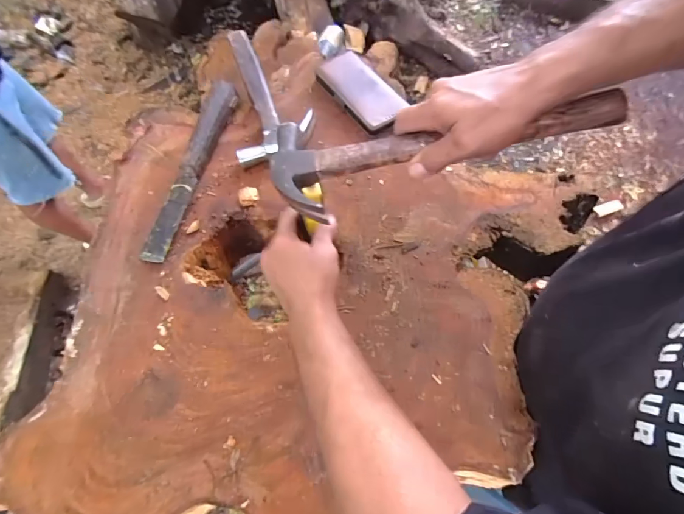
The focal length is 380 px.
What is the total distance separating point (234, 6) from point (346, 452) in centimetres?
250.3

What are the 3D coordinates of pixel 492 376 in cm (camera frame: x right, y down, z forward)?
(17.1, 13.5, 43.7)

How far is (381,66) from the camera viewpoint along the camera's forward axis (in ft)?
2.109

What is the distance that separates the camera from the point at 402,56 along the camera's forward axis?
5.995 ft

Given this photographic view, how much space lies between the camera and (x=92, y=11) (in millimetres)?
2086

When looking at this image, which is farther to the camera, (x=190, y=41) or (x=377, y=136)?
(x=190, y=41)

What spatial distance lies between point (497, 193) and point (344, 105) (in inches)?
10.44

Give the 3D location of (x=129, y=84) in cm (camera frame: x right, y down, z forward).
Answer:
(-106.8, -86.7, 192.1)

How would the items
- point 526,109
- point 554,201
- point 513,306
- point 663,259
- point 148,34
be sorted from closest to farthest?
point 663,259 < point 526,109 < point 513,306 < point 554,201 < point 148,34

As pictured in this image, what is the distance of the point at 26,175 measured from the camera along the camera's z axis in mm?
1043

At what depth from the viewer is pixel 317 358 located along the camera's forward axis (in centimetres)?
33.8

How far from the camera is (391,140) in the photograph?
0.379 meters

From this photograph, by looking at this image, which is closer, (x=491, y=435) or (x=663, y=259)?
(x=663, y=259)

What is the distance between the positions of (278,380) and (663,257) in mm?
371

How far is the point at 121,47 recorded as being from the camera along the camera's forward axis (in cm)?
202.5

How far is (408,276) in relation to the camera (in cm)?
49.3

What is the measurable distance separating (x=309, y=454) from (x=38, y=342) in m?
1.373

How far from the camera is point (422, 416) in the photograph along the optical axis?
0.426 metres

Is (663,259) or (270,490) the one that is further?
(270,490)

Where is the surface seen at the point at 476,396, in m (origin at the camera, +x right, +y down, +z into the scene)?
(0.149, 0.155, 0.430)

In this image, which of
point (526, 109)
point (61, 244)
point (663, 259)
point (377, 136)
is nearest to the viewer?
point (663, 259)

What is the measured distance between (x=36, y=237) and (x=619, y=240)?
1838 mm

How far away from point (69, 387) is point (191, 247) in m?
0.217
